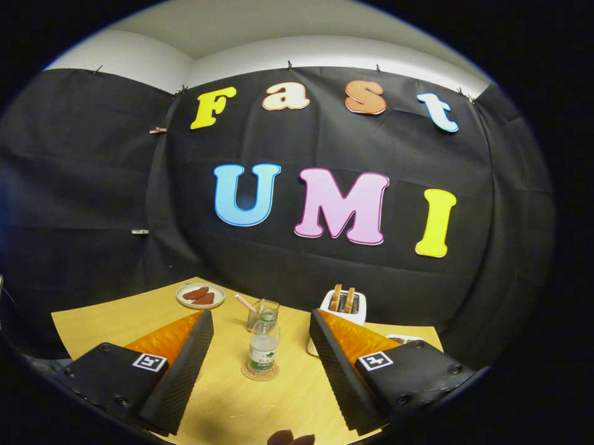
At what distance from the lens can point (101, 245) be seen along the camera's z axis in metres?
0.715

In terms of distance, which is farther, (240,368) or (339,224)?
(339,224)

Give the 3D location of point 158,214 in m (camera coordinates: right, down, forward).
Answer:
(-0.819, -0.067, 1.012)

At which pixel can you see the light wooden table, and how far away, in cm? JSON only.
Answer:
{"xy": [122, 318], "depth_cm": 41.2}

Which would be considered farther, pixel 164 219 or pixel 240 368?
pixel 164 219

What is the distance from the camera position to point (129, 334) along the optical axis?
0.348 m

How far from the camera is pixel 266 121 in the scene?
2.799ft

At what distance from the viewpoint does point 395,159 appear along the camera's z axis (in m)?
0.705

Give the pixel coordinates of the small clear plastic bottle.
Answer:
[264, 343]

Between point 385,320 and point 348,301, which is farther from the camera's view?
point 385,320

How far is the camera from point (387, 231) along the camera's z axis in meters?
0.714

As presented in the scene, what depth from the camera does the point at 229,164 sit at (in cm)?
90.3

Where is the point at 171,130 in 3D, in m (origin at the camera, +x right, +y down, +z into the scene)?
(-0.806, -0.740, 1.043)

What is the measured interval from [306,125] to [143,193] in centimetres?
103.3

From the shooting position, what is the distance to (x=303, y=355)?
1.350 ft

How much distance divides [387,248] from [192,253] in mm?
949

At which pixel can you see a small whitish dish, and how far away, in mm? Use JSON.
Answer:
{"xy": [404, 339], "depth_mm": 470}

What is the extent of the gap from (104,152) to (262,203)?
3.291 feet

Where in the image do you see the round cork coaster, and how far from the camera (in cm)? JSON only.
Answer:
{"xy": [260, 371], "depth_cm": 32.6}

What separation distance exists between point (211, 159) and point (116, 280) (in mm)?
981

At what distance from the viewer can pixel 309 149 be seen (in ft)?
2.618
